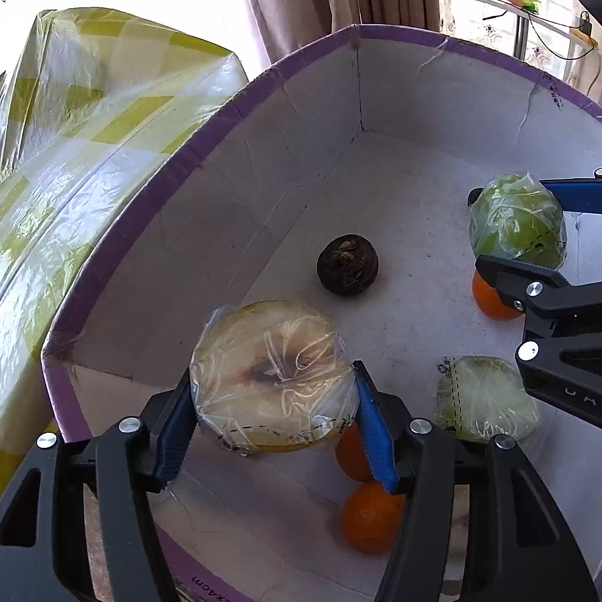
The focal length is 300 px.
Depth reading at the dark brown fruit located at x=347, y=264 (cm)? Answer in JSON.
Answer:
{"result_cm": 17.7}
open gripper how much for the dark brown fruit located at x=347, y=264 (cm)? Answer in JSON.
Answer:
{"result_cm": 4.1}
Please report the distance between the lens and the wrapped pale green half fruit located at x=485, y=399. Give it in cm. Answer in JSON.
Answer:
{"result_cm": 10.9}
